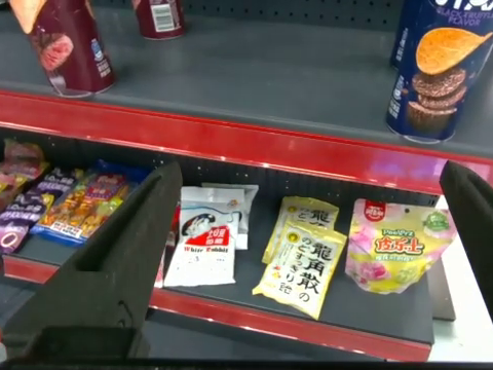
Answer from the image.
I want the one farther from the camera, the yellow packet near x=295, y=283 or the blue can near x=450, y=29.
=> yellow packet
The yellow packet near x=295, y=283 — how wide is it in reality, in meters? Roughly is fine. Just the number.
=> 0.12
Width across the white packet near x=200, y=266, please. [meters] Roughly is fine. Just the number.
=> 0.12
